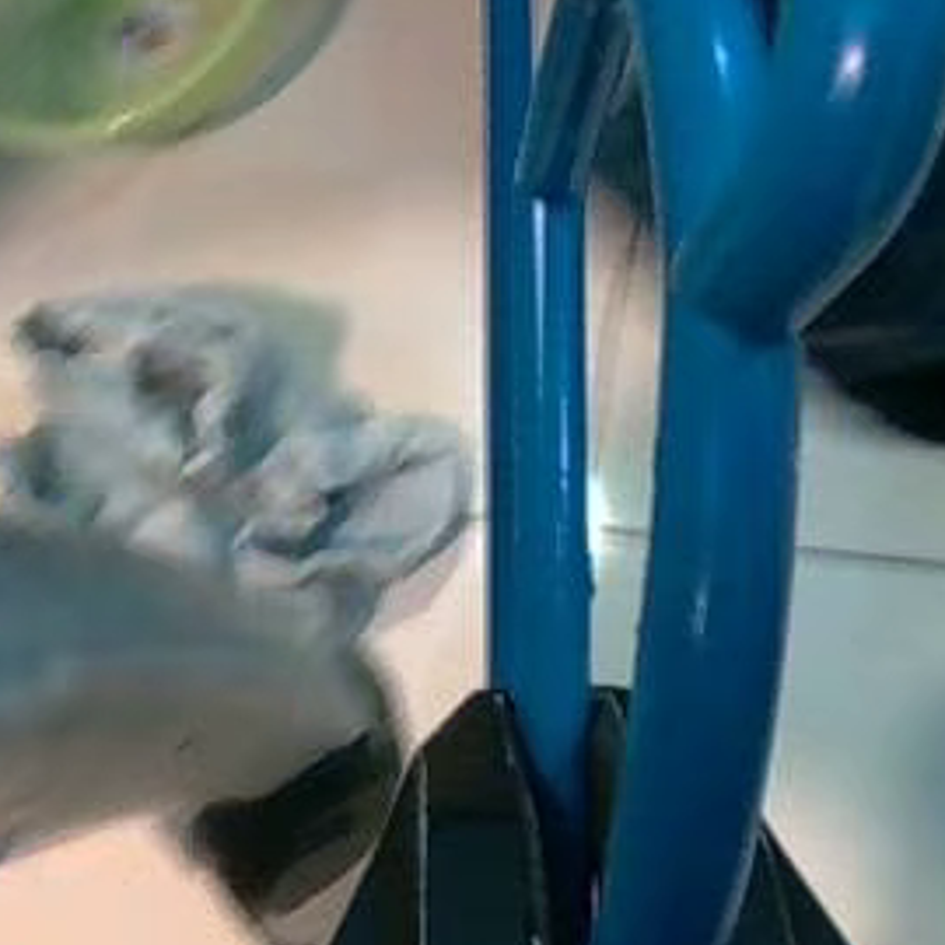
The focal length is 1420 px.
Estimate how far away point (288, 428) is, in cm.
90.0
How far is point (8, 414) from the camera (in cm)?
101.1
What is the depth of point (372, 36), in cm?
100.1
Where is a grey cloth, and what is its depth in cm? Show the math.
Location: (187, 442)
Edges: (32, 373), (460, 526)
Size in pixels = √((460 - 32)² + (526 - 373)²) = 455 px
Physical size ≈ 30.2 cm
Distance from the camera = focal length × physical size / size in pixels = 1420 × 30.2 / 455 = 94.3 cm
